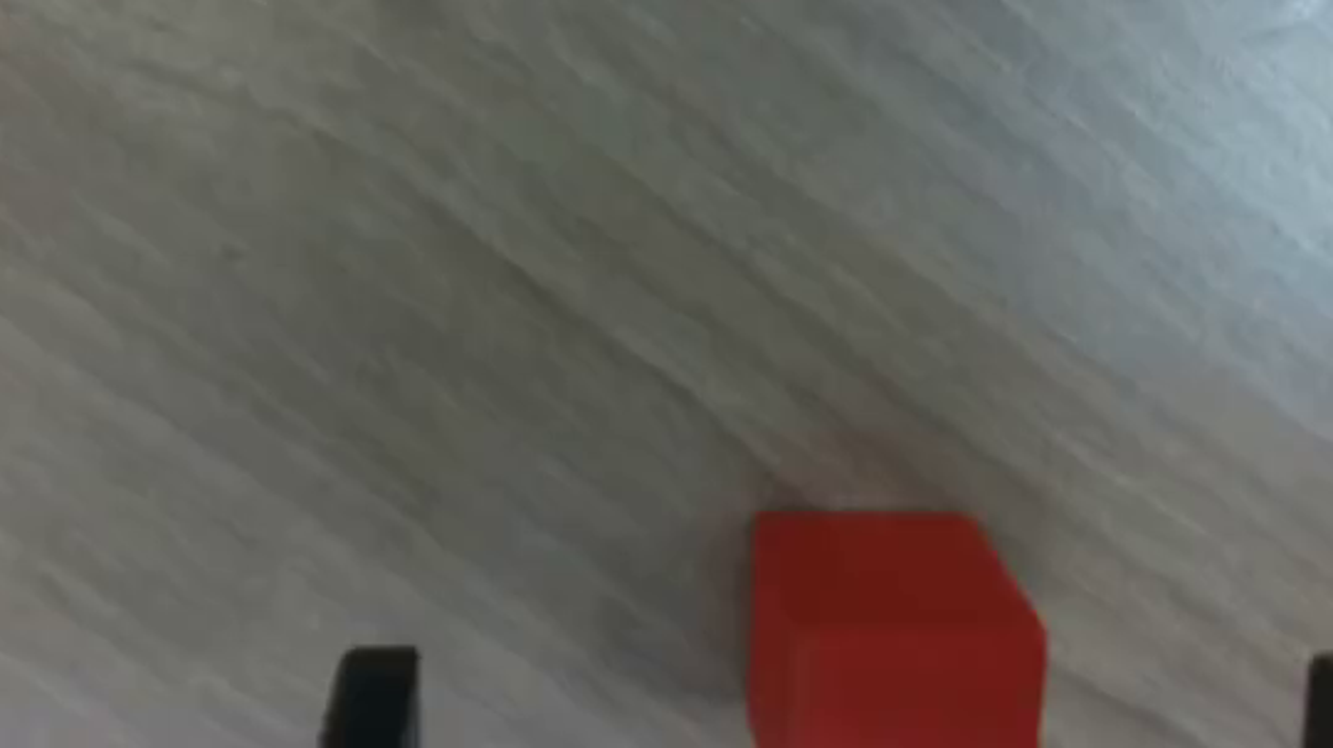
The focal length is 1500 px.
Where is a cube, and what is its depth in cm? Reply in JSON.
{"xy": [897, 638], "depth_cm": 14.8}
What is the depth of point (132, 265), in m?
0.164
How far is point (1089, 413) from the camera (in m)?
0.172
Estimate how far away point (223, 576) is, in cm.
17.2
